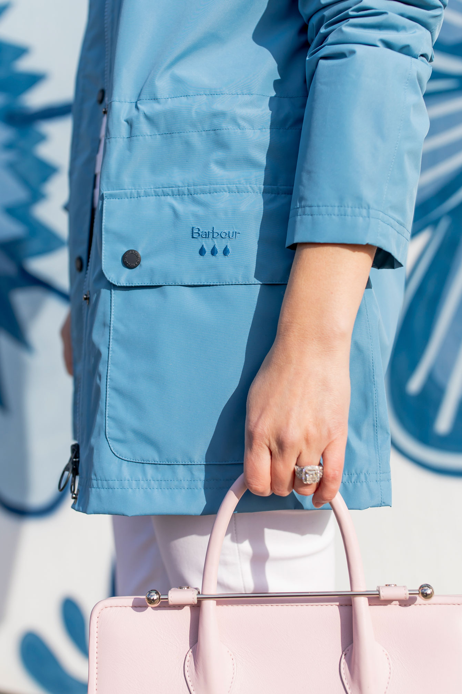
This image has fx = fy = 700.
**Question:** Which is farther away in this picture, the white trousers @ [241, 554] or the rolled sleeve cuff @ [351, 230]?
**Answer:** the white trousers

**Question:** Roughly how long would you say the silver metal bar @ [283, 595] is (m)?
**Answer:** approx. 0.213 metres

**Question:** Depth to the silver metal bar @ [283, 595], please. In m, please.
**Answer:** approx. 0.582 metres

